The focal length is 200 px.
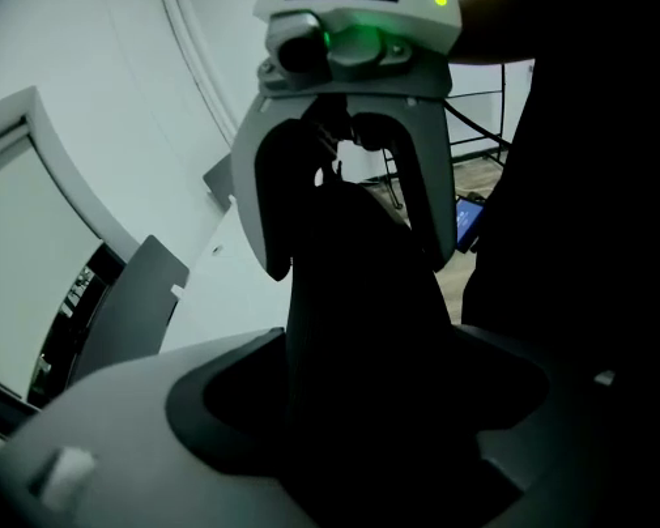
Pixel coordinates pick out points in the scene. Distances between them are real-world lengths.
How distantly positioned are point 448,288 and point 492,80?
206.9 centimetres

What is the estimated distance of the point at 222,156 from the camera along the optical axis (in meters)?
1.26

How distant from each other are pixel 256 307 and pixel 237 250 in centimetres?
34.9

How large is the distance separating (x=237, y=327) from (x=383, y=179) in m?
2.01

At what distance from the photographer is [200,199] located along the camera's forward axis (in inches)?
40.84

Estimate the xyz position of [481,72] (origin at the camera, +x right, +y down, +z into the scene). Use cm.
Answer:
(136.5, -177.1, 96.7)

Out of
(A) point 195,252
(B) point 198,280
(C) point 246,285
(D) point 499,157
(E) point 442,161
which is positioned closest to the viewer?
(E) point 442,161

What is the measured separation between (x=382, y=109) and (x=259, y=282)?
63.9cm

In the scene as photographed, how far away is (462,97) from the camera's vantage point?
1.22m

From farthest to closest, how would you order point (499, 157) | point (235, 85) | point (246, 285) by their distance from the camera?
point (499, 157)
point (235, 85)
point (246, 285)

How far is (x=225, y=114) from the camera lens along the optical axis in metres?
1.22

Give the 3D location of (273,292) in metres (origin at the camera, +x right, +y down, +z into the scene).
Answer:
(-0.172, 0.087, 0.607)

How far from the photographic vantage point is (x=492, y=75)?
0.95 meters

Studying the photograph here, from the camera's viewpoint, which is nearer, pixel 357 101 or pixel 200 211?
pixel 357 101

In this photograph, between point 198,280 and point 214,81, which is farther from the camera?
point 214,81

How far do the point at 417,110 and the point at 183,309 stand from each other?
3.075ft

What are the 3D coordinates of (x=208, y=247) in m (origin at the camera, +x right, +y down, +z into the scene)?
(-0.616, -0.067, 0.941)

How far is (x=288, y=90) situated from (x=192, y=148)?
134.8 cm

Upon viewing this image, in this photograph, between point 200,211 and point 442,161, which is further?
point 200,211

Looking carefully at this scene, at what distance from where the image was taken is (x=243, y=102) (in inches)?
51.32

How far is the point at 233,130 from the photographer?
132.3cm

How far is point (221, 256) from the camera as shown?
838mm

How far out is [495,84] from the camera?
3.289 feet
